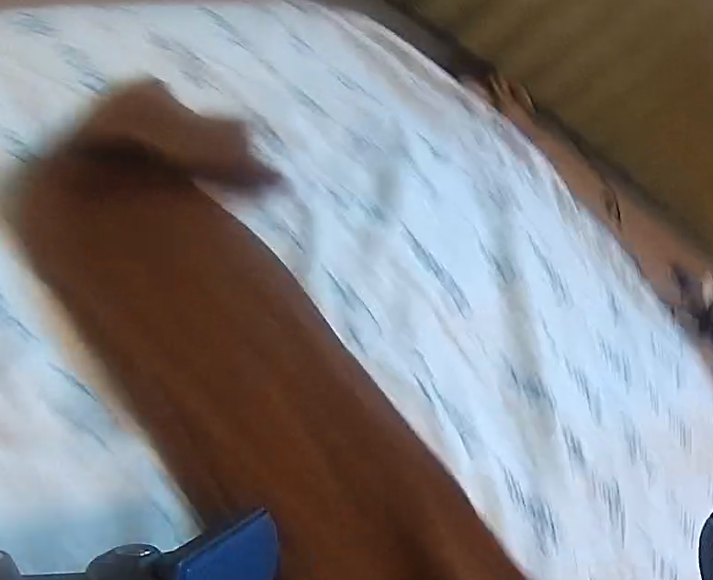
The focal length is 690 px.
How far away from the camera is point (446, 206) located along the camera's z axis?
396 millimetres

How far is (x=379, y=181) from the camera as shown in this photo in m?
0.368

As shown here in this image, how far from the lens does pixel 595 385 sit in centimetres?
41.3

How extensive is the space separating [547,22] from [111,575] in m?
0.911

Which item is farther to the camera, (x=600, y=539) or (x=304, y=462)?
(x=600, y=539)

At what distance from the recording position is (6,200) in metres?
0.205

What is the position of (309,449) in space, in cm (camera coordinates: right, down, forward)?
(-1.6, 5.2, 22.2)

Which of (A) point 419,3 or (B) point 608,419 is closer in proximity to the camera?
(B) point 608,419

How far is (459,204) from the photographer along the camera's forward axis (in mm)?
412

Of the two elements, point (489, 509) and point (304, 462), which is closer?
point (304, 462)

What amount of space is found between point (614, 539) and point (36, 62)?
37.3 centimetres

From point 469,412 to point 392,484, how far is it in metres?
0.082

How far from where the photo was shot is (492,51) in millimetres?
880

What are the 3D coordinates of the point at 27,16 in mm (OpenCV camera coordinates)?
(-167, -134, 290)

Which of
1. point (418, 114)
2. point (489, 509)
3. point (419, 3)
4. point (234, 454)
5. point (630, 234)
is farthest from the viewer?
point (630, 234)

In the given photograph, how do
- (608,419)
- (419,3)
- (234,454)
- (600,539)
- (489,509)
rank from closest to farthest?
1. (234,454)
2. (489,509)
3. (600,539)
4. (608,419)
5. (419,3)

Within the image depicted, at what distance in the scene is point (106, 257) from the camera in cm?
21.7

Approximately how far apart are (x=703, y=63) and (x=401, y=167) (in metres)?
0.817

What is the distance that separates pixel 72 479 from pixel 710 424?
1.628ft

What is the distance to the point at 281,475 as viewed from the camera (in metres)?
0.208

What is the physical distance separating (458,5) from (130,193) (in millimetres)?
688

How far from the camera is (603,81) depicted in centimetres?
95.5

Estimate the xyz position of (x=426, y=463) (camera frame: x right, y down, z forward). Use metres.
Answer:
(0.025, 0.065, 0.250)
